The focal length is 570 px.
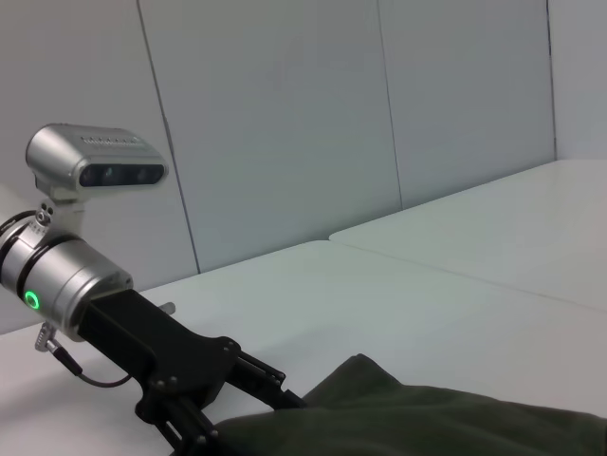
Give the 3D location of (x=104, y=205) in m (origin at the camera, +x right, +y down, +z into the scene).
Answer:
(-0.272, -0.032, 0.771)

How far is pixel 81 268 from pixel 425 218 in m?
0.618

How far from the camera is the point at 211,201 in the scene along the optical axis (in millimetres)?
841

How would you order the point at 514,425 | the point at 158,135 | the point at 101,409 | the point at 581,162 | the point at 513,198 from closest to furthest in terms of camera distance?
the point at 514,425 < the point at 101,409 < the point at 158,135 < the point at 513,198 < the point at 581,162

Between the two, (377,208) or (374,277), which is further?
(377,208)

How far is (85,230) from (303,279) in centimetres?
29.6

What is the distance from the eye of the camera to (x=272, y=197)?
89.0 cm

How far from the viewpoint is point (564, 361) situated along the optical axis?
432mm

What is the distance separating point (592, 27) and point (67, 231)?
97.9 cm

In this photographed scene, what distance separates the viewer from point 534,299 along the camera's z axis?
21.68 inches

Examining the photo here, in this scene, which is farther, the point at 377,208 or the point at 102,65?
the point at 377,208

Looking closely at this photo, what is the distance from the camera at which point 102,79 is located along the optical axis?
0.748 m

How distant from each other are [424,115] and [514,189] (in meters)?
0.204

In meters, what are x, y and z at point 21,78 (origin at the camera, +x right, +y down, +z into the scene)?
(-0.348, -0.183, 0.703)

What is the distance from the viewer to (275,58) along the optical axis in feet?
2.828

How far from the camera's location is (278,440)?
0.360 meters

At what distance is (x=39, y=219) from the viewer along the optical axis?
1.407 feet

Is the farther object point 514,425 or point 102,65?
point 102,65

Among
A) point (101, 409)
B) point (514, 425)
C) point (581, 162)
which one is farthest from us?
point (581, 162)

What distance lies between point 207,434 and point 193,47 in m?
0.609

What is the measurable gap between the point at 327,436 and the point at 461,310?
0.240 metres

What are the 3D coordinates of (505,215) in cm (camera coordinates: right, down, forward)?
(29.4, -2.2, 86.4)

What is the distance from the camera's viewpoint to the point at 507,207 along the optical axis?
90.5cm
